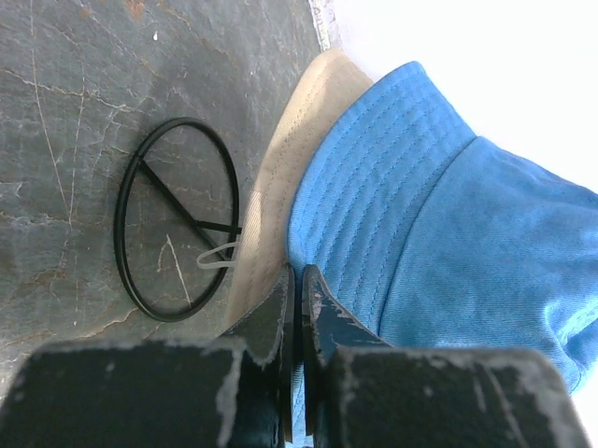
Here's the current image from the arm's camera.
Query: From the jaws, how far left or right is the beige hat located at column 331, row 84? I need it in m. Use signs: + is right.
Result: 0.016
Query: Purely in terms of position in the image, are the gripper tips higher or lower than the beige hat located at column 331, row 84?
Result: lower
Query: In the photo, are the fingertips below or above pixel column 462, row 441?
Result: above
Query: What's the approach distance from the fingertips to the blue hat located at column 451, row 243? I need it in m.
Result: 0.030
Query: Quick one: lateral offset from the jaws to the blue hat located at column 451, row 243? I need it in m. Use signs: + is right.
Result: 0.078
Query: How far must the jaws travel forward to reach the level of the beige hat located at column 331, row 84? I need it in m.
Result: 0.088
